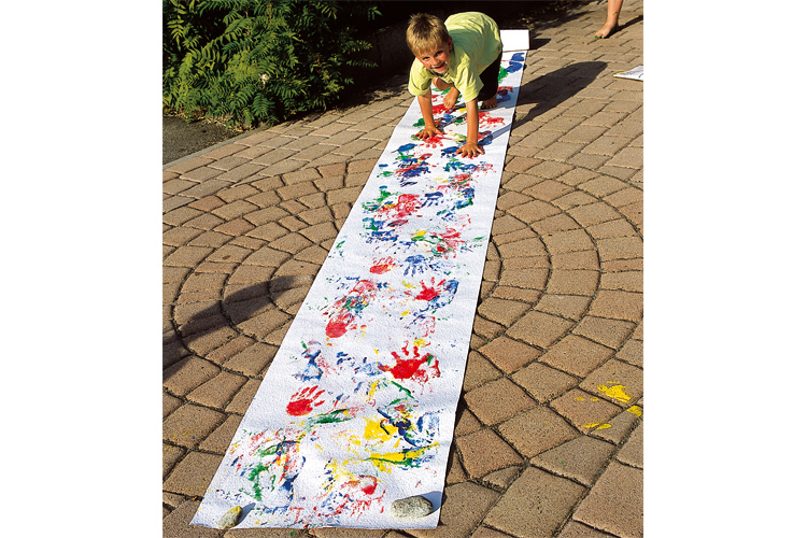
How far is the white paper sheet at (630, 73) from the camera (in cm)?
558.2
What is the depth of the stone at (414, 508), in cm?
208.8
